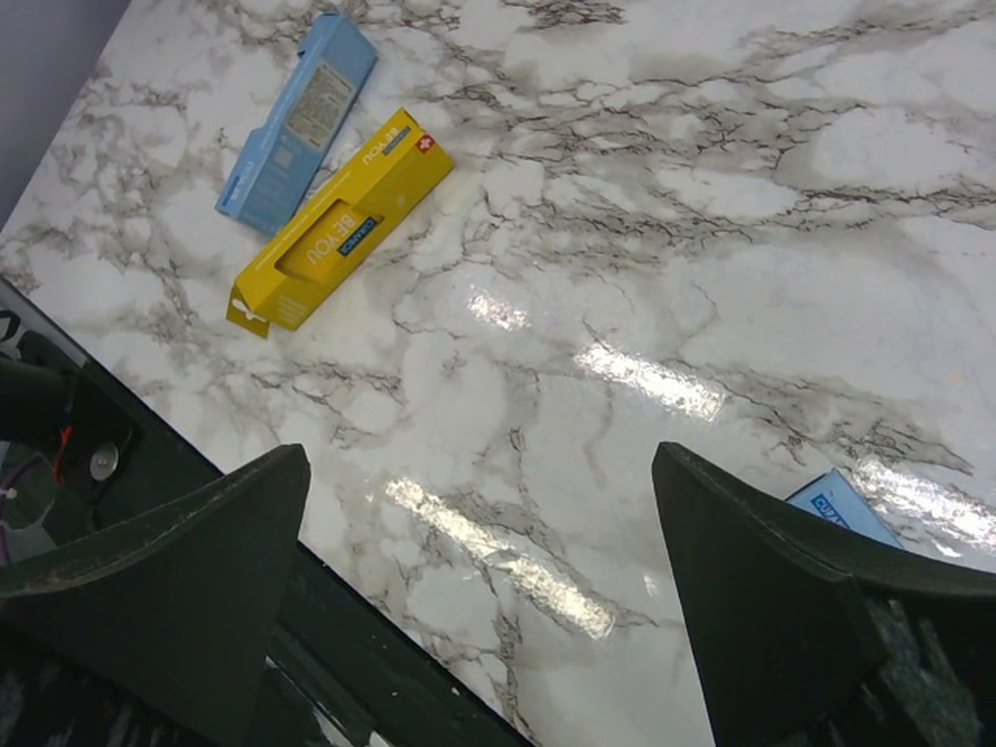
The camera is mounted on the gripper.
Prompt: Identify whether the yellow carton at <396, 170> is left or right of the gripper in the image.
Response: Easy: left.

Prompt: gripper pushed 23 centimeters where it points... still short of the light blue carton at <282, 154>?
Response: yes

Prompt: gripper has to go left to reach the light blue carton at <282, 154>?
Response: yes

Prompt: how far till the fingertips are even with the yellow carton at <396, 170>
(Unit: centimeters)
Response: About 25.6 centimeters along the axis.

